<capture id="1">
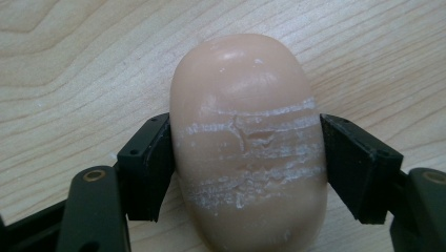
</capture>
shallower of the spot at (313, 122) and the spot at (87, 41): spot at (313, 122)
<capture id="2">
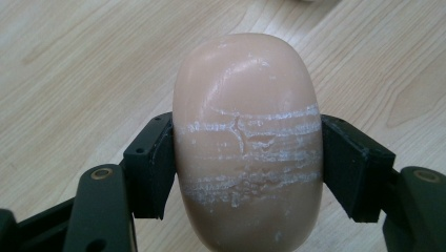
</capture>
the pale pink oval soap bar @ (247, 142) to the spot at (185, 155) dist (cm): 2.1
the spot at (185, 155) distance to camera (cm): 7.6
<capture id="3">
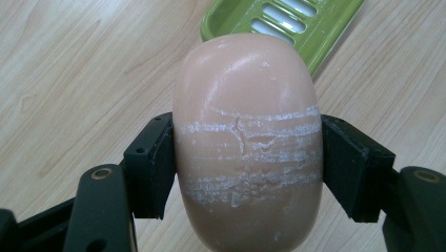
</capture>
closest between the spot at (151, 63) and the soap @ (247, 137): soap @ (247, 137)
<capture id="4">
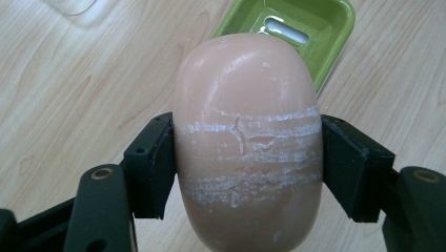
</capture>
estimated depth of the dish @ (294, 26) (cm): 20.3
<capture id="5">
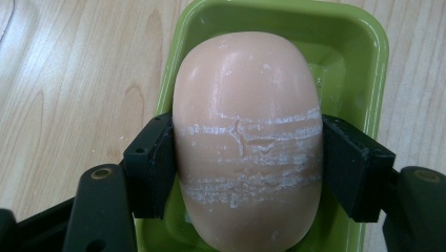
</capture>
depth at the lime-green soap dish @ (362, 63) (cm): 9.8
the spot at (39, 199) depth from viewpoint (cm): 14.1
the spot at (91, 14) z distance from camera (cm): 15.4
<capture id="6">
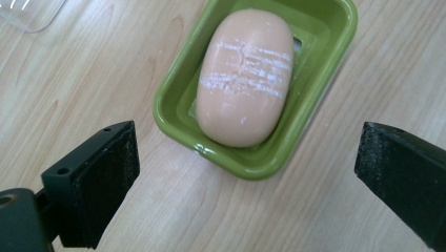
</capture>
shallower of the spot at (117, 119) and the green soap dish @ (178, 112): green soap dish @ (178, 112)
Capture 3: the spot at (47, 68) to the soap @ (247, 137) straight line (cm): 23.5
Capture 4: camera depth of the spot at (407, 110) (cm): 19.4
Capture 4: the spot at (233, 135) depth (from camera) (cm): 7.1
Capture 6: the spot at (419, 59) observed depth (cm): 16.0
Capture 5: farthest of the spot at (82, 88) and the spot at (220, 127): spot at (82, 88)
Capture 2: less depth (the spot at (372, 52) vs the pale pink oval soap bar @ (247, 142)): pale pink oval soap bar @ (247, 142)
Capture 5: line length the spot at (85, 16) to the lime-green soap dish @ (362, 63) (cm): 17.1
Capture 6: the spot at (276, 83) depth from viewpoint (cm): 13.8
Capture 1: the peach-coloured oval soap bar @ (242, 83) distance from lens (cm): 7.0
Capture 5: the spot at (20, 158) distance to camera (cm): 14.6
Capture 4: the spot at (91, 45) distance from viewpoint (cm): 23.1
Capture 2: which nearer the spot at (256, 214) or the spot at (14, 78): spot at (256, 214)
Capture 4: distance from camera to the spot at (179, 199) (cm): 19.7
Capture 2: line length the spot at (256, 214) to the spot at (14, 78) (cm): 21.2
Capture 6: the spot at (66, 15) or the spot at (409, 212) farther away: spot at (66, 15)
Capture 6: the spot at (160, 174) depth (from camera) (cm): 17.8
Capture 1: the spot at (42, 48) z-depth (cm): 10.5
